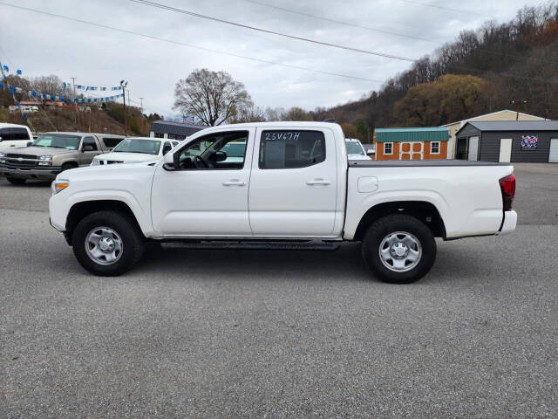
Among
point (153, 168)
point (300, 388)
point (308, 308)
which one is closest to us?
point (300, 388)

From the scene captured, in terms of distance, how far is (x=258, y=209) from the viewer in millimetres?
5039

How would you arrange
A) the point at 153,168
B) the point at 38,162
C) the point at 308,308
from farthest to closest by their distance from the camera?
1. the point at 38,162
2. the point at 153,168
3. the point at 308,308

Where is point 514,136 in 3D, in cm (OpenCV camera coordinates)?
(2204, -680, 3897)

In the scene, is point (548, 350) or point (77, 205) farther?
point (77, 205)

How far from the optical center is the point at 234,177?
5.04 metres

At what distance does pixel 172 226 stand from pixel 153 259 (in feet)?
4.22

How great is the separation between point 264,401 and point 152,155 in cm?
1179

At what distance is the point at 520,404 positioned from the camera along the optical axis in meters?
2.68

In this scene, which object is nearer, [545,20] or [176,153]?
[176,153]

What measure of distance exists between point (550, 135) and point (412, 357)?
43.2m

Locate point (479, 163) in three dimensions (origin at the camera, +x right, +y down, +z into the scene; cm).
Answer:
(246, -56, 512)

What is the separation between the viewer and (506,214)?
487 cm

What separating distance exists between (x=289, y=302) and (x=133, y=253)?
213 centimetres

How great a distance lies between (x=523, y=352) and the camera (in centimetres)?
337

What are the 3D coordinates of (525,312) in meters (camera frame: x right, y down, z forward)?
(2.49, 1.04, 4.21)

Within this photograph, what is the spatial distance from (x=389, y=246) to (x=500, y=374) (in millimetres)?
2131

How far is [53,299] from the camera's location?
14.9 ft

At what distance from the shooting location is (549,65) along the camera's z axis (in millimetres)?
61281

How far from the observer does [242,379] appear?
3006 mm

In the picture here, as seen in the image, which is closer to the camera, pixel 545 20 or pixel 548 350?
pixel 548 350

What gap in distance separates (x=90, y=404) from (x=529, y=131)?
44376 millimetres

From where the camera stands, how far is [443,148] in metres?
46.7
